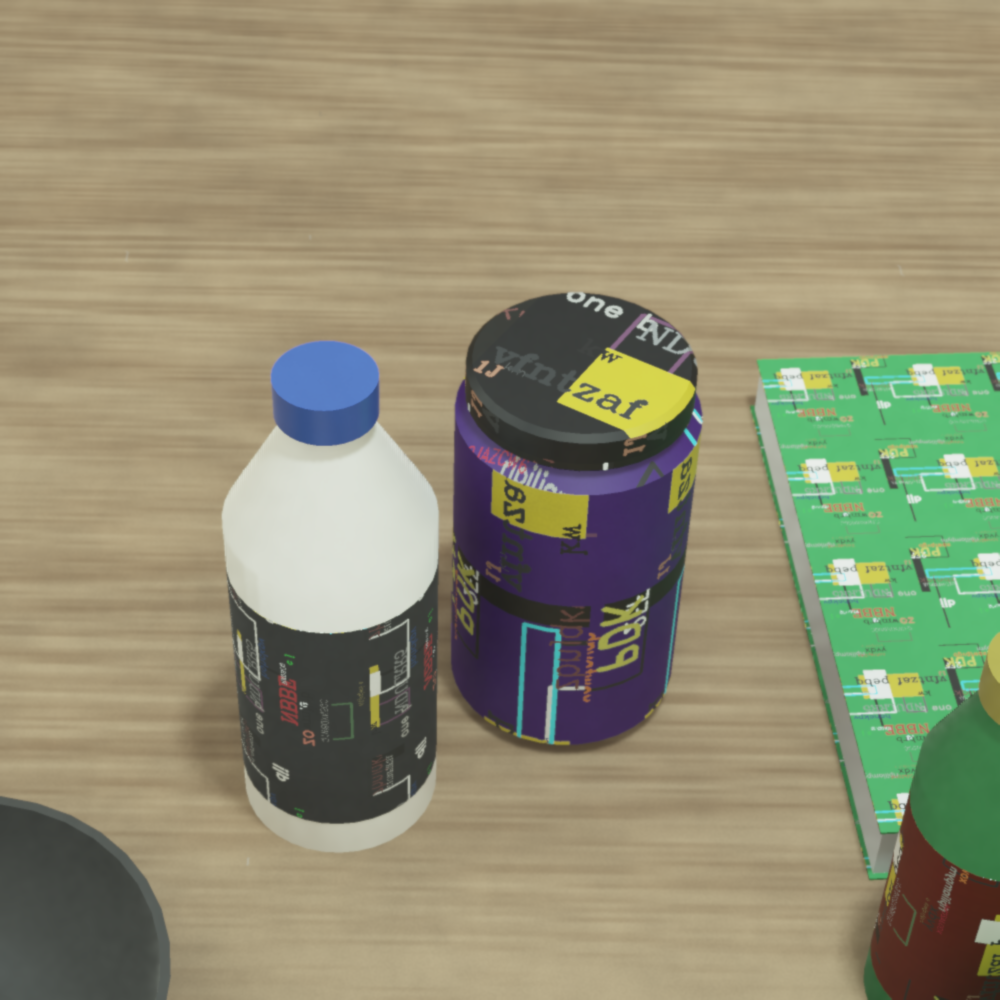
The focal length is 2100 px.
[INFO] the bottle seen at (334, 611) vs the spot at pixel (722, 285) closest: The bottle seen at (334, 611).
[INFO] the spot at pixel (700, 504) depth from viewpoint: 31.7 inches.
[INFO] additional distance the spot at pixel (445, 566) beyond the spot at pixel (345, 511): 7.3 inches.
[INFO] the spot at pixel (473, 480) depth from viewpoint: 25.5 inches.
